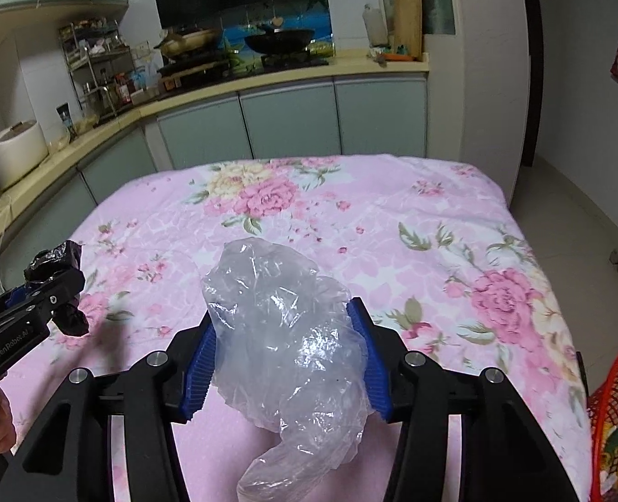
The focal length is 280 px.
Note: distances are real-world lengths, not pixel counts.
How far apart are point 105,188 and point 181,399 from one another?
0.95m

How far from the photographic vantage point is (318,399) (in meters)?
0.09

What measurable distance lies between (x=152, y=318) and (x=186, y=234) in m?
0.12

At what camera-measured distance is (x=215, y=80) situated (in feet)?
3.13

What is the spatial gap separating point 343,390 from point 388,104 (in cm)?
110.1

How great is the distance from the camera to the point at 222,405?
0.543 feet

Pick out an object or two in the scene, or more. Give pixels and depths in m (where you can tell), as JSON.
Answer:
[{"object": "floral table", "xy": [426, 230], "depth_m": 0.271}, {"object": "clear plastic wad", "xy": [285, 348]}]

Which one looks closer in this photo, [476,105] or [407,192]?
[407,192]

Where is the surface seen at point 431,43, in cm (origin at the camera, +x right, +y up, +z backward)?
(46.7, 74.3, -74.2)

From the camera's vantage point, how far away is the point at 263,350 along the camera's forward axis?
0.321 feet

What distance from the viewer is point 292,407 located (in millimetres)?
90

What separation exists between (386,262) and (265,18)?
151.8 centimetres

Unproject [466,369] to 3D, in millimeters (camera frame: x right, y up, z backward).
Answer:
(110, -82, -159)

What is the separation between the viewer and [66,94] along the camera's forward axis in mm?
770

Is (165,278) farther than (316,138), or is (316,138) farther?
(316,138)

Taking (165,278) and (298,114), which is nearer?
(165,278)

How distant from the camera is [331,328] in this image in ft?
0.32

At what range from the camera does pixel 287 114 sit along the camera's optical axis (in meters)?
0.97
